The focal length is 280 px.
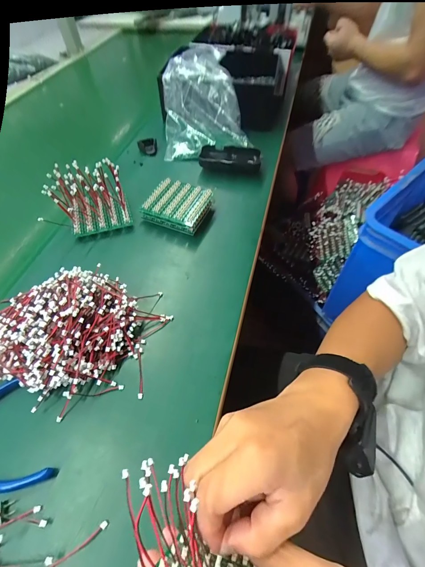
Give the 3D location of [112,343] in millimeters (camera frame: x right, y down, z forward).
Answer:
(-107, 64, 294)

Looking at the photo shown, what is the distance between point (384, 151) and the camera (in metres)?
1.044

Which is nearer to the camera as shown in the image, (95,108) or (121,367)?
(121,367)

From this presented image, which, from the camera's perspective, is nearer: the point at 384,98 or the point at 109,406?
the point at 109,406

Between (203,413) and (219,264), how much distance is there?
0.752 ft

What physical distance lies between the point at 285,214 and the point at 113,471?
3.377ft

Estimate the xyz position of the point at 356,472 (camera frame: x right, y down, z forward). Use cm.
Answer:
(12.1, 15.9, 23.3)

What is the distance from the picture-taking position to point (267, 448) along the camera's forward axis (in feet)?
0.543

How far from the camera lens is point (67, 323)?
0.906 ft

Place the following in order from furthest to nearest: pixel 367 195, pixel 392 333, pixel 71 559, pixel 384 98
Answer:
pixel 384 98 → pixel 367 195 → pixel 392 333 → pixel 71 559

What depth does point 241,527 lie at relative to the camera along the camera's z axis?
17.3 centimetres

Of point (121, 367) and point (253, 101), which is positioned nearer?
point (121, 367)

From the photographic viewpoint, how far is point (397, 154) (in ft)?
3.484

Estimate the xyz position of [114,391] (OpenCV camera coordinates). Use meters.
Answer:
(-0.101, 0.112, 0.285)

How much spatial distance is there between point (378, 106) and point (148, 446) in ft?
3.589

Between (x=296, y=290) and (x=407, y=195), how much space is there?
355 mm

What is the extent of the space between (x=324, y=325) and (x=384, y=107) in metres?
0.717

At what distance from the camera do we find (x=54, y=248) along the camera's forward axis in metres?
0.401

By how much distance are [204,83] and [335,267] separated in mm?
543

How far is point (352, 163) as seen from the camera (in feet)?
3.565

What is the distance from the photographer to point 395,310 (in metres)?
0.294

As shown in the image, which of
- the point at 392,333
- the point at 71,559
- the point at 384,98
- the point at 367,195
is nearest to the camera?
the point at 71,559

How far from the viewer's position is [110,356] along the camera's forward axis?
292 millimetres
